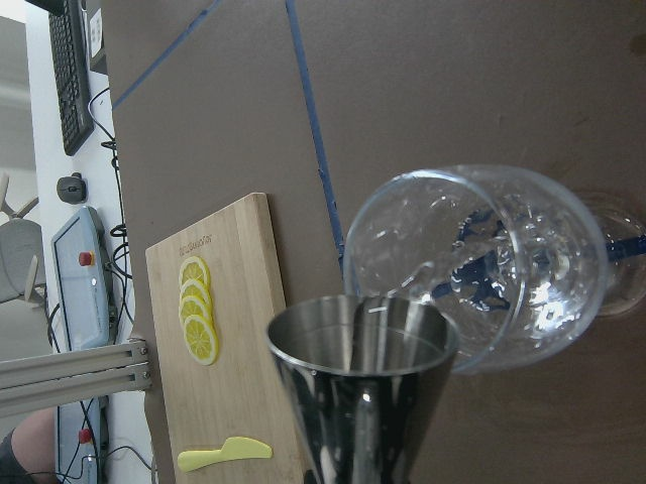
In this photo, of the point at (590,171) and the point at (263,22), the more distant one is the point at (263,22).
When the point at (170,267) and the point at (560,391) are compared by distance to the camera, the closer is the point at (560,391).
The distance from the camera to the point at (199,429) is 0.549 meters.
